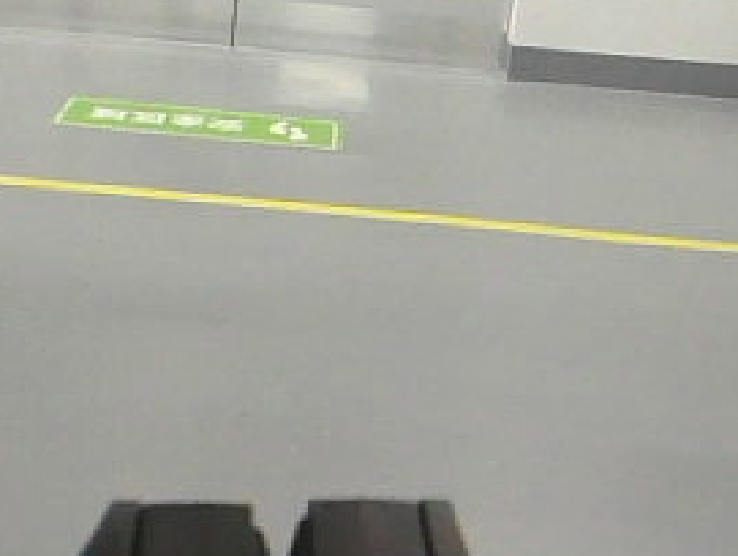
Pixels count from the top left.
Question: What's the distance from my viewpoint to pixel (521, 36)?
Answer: Approximately 4.393 meters.

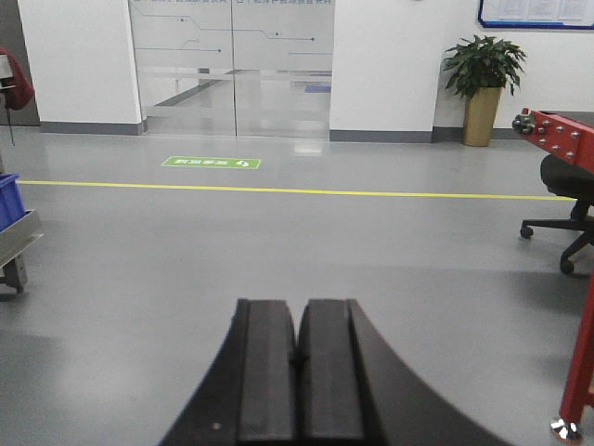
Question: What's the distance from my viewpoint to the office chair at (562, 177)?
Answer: Approximately 2.052 meters.

